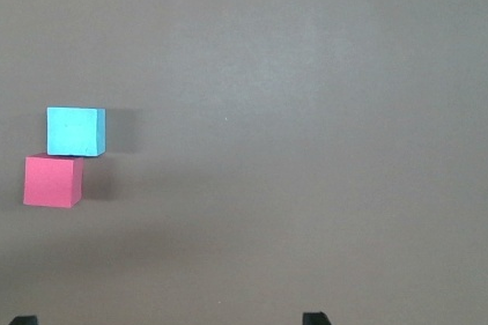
[request] how far is the pale pink block at (53, 178) from the light blue block at (76, 131) in real life
Roughly is fine.
[reply] 0.07 metres
[request] Quick one: is the pale pink block at (53, 178) under 0.1 metres wide?
[reply] yep
